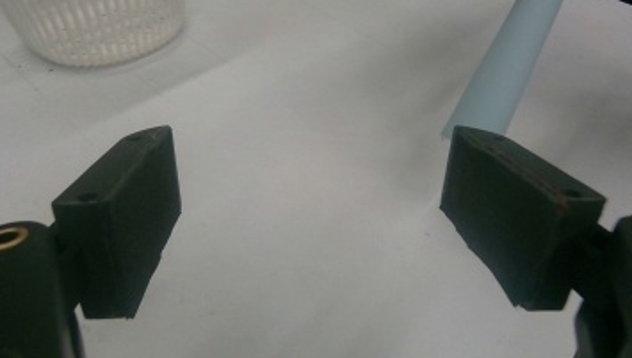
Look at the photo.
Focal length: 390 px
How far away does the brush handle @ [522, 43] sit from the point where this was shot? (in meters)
0.200 m
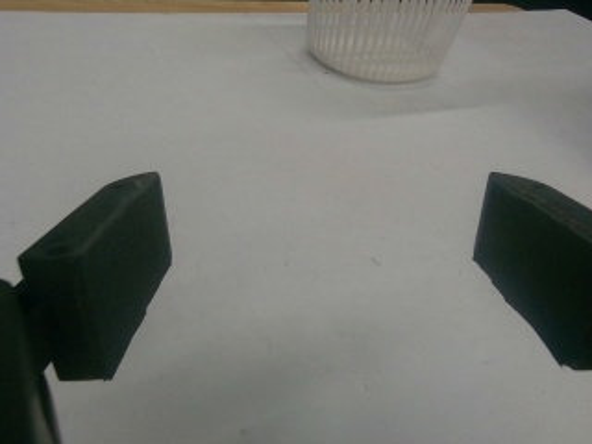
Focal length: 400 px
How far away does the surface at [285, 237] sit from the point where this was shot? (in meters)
0.194 m
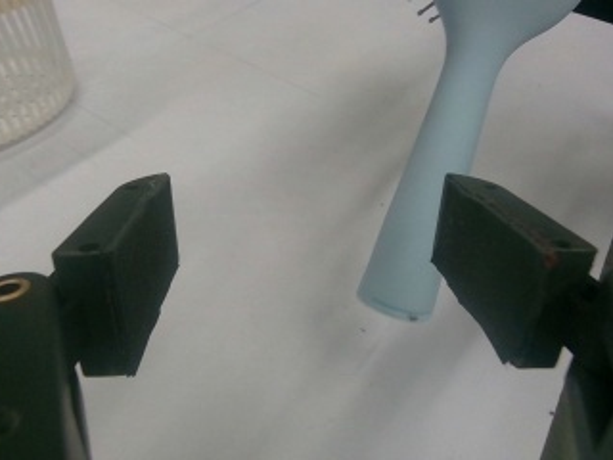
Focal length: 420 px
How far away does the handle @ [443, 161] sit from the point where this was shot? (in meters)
0.161 m
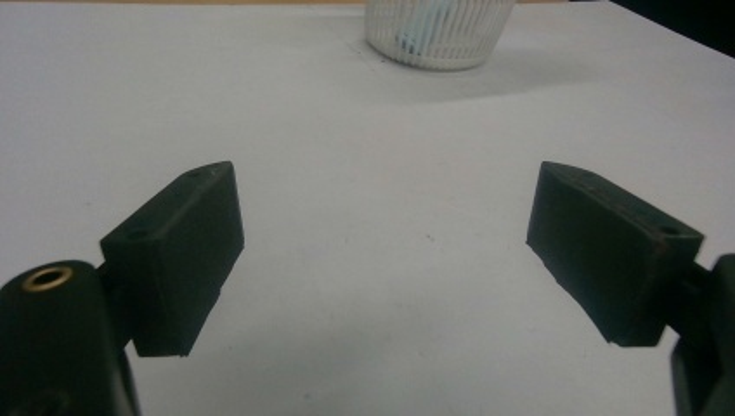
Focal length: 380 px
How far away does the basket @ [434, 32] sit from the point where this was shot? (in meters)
0.304 m
